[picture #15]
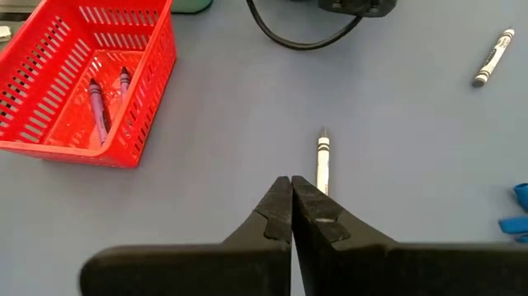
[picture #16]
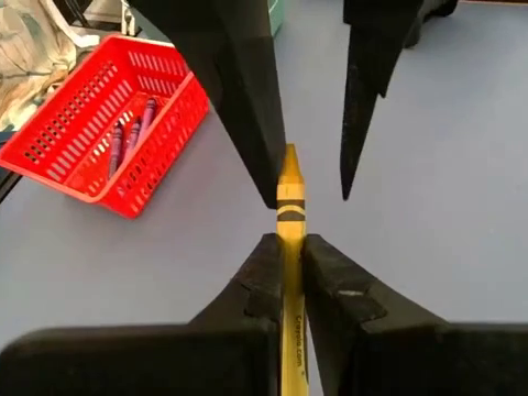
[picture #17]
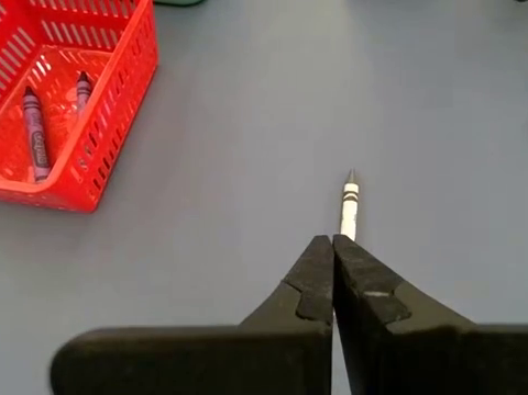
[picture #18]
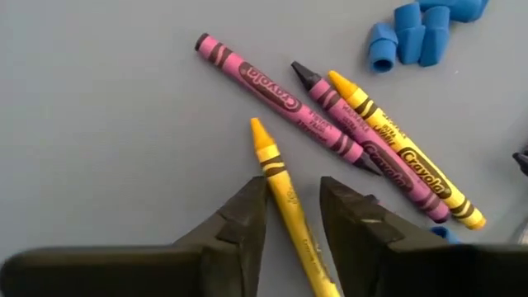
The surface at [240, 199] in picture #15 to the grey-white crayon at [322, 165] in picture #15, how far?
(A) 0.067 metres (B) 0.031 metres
A
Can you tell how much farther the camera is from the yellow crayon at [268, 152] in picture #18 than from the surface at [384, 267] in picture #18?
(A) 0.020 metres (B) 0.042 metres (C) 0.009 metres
B
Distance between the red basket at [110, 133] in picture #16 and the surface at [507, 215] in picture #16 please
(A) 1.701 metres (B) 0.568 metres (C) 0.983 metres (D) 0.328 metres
D
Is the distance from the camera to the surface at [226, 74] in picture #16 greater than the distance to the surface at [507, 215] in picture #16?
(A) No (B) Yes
A
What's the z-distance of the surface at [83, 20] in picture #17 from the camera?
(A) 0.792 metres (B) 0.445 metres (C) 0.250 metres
C
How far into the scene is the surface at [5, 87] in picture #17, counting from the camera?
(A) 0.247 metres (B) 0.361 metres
A
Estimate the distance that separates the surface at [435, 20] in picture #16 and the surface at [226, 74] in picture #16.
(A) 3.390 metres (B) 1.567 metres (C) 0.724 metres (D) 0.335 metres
D
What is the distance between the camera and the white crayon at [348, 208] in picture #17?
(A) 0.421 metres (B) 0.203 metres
B
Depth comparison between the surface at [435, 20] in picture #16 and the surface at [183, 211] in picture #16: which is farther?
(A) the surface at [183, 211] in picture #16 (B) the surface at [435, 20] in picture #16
B
